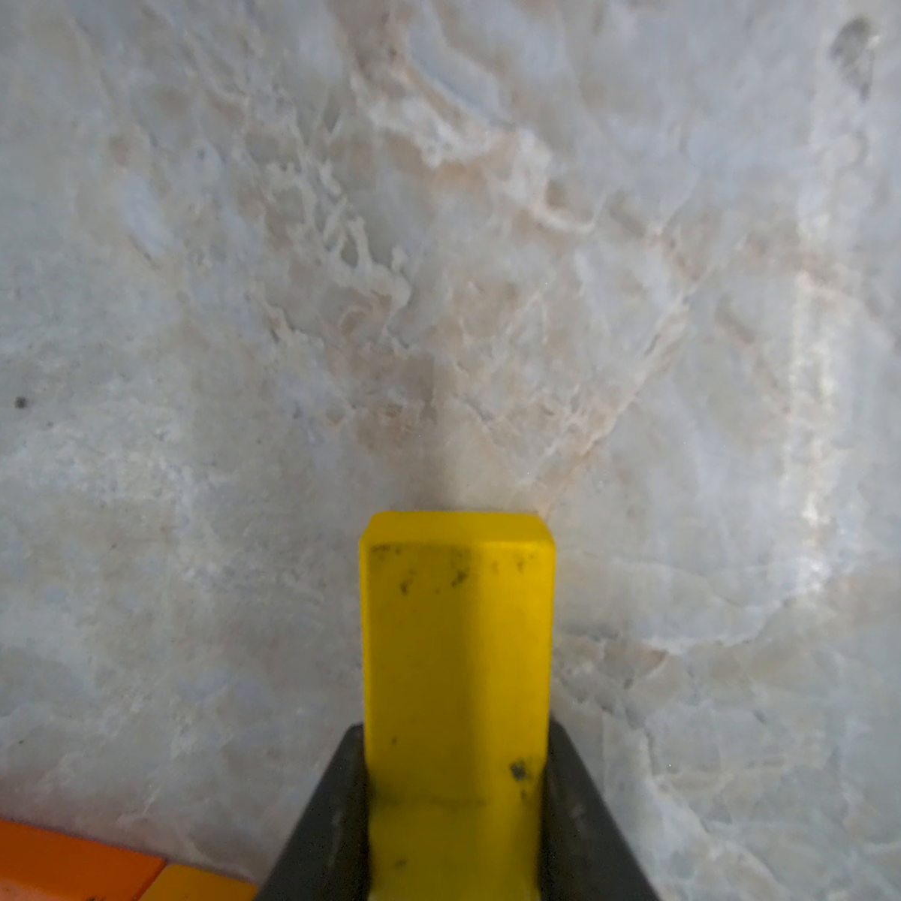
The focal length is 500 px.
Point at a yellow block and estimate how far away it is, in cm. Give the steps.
Location: (454, 571)
Edges: (365, 706), (548, 706)
Size in the image = 548 - 365 = 183 px
Actual size ~ 2.9 cm
Depth = focal length * actual size / size in the image = 500 * 2.9 / 183 = 7.9 cm
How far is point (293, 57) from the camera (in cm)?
8.2
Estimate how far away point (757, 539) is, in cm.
8.1
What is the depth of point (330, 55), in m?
0.08
